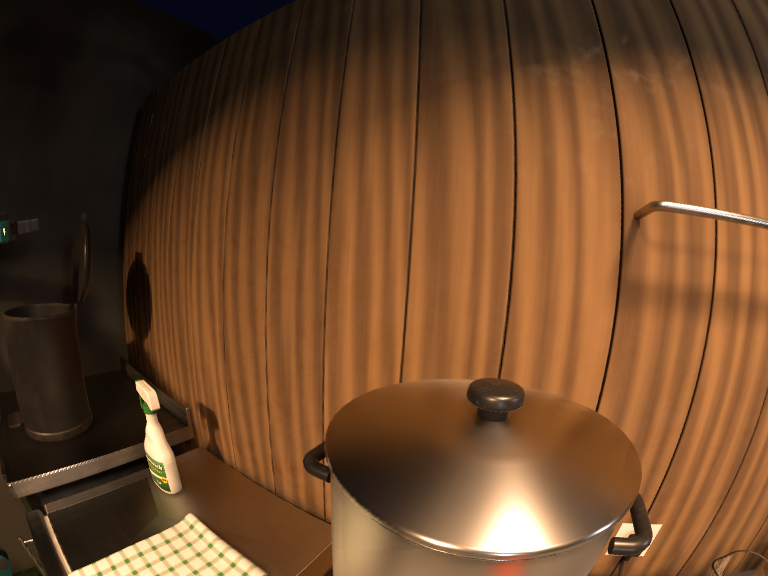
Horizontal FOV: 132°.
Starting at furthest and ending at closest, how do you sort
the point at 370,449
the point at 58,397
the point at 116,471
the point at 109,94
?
1. the point at 109,94
2. the point at 116,471
3. the point at 58,397
4. the point at 370,449

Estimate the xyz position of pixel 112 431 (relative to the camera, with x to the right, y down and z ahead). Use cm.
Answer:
(-77.7, 41.1, 67.0)

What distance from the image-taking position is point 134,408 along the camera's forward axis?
82.8 centimetres

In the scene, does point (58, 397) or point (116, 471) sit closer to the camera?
point (58, 397)

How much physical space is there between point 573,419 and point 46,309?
1266mm

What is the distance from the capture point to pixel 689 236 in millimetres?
303

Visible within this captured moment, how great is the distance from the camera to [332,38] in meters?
0.536

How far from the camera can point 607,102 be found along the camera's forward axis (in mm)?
338

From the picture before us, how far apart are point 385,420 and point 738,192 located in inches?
20.97

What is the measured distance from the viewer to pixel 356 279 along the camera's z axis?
53.4 cm

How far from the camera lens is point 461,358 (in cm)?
46.1

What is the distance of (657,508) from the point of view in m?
0.313

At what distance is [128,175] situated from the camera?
109.2 centimetres

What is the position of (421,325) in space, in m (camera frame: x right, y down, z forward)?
(0.055, 0.055, 0.487)

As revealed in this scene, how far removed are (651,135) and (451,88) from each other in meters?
0.303

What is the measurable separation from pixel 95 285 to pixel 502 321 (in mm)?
1478

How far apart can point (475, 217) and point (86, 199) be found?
1439 millimetres

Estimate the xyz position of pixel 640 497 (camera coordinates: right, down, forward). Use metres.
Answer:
(0.212, 0.173, 0.179)

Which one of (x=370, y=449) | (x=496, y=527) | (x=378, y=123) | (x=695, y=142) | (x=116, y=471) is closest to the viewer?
(x=496, y=527)

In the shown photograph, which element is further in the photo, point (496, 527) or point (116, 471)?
point (116, 471)

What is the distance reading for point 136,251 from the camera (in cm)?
95.9

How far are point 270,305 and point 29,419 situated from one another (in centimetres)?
81.2

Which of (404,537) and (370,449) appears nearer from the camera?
(404,537)
